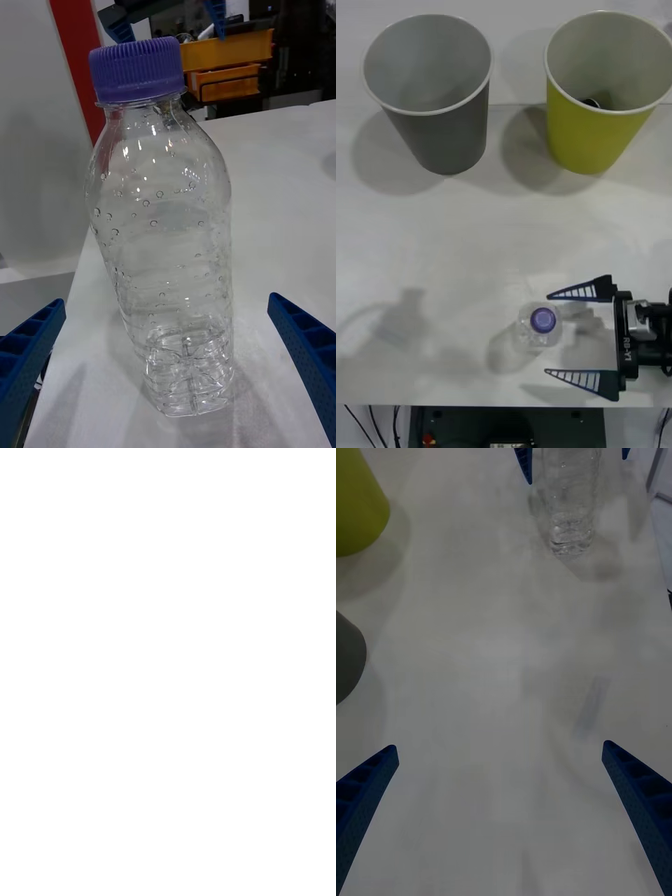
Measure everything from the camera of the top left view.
depth of the purple cap at pixel (137,72): 8 cm.
length of the purple cap at pixel (137,72): 3 cm.
